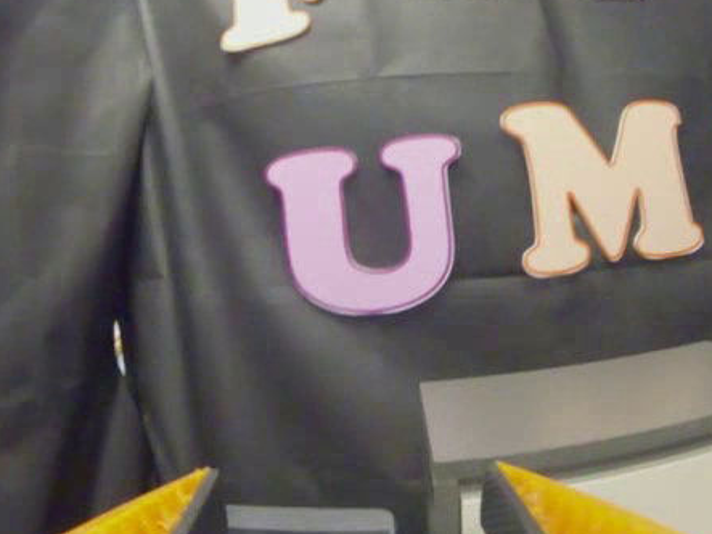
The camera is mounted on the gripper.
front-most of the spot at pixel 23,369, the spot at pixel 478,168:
the spot at pixel 23,369
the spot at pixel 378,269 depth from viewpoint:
65.8 centimetres
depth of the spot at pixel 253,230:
66.7 centimetres
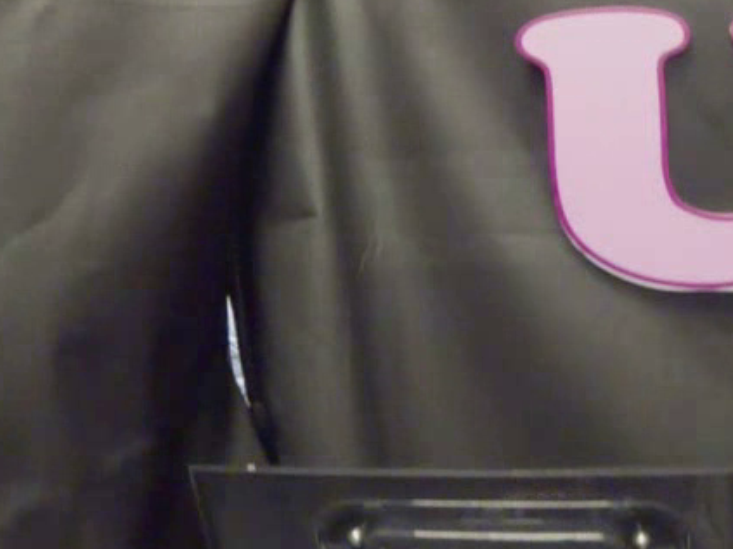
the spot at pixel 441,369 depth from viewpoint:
45.4 centimetres
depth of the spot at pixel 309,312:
47.5 centimetres
